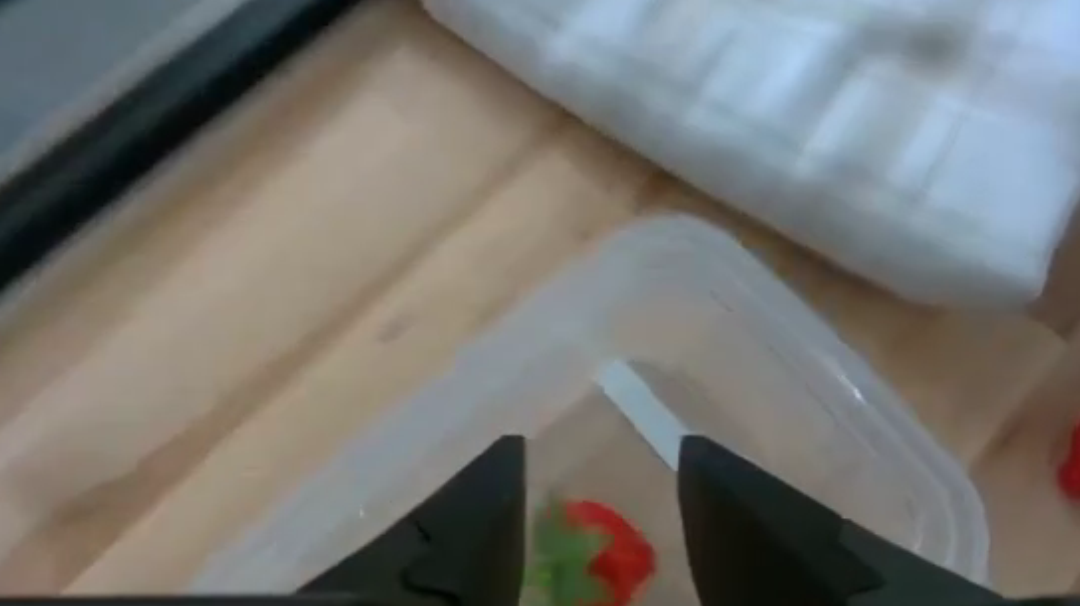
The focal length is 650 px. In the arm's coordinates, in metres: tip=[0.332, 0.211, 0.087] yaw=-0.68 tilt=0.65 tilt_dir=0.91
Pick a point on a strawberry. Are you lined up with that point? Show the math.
Strawberry: pixel (591, 561)
Going straight down, the gripper lands at: (595, 504)
Offset right in the image ≈ -0.002 m
Offset up in the image ≈ -0.015 m
Image right, in the arm's axes = (cos(yaw), sin(yaw)) = (cos(-0.68), sin(-0.68)) = (0.778, -0.629)
Image up, in the arm's axes = (-sin(yaw), cos(yaw)) = (0.629, 0.778)
Move = offset right × image right + offset up × image up = -0.002 × (0.778, -0.629) + (-0.015) × (0.629, 0.778) = (-0.011, -0.010) m
New position = tip + move = (0.332, 0.211) + (-0.011, -0.010) = (0.321, 0.201) m
Distance to move = √((-0.011)² + (-0.010)²) = 0.015 m
Lined up (within 0.02 m)? 0.015 < 0.02, so yes
